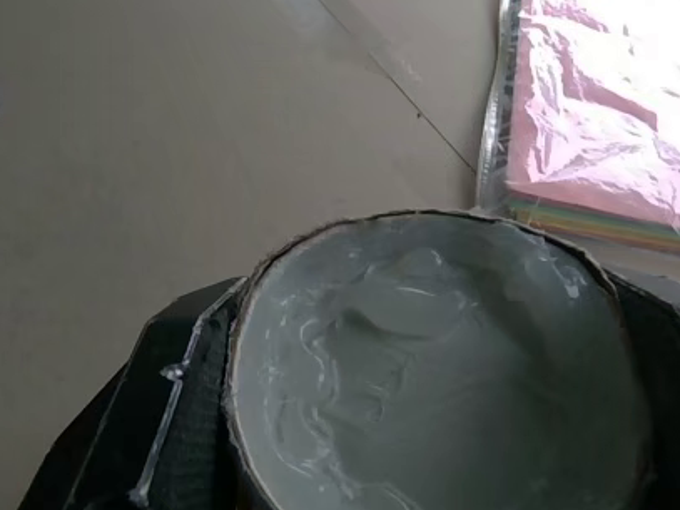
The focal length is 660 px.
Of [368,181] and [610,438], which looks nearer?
[610,438]

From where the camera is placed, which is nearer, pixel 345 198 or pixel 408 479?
pixel 408 479

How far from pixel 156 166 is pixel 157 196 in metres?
0.023

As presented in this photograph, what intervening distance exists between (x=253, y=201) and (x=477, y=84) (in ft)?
0.551

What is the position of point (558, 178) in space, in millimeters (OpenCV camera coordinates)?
(110, -39, 326)

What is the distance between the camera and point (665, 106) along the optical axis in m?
0.364

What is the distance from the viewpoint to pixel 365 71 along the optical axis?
1.391ft

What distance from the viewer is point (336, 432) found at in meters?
0.078

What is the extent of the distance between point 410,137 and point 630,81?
0.136 m

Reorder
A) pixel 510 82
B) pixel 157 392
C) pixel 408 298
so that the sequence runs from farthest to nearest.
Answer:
1. pixel 510 82
2. pixel 408 298
3. pixel 157 392

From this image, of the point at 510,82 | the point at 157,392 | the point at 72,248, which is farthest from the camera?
the point at 510,82

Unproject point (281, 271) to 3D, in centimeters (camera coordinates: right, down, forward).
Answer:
(-0.8, 0.2, 8.8)

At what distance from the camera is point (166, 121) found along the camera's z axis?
1.273ft

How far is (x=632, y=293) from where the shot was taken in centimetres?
8.2

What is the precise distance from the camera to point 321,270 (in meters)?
0.090

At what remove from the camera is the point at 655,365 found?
75 mm

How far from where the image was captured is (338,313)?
0.087 m

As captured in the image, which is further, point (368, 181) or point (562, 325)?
point (368, 181)

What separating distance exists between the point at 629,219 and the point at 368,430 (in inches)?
10.68

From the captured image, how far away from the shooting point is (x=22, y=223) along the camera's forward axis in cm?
33.8

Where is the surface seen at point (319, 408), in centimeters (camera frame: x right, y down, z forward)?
(-0.2, 1.8, 7.9)

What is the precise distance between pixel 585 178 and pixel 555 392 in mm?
271

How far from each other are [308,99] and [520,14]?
0.528 feet
